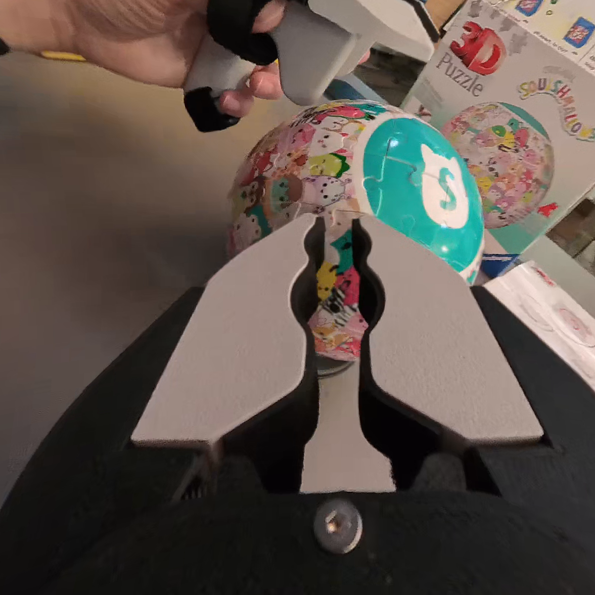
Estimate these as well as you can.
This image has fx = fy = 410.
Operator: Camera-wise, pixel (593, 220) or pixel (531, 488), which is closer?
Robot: Pixel (531, 488)
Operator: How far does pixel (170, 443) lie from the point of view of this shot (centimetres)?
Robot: 7.0 cm
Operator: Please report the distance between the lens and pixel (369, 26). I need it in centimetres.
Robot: 14.7 cm
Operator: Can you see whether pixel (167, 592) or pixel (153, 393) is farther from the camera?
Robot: Pixel (153, 393)
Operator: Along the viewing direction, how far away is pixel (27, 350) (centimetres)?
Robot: 18.1 cm
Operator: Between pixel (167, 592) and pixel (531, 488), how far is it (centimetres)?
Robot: 4.8 cm
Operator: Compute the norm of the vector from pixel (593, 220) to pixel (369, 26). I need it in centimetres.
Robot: 350.4 cm
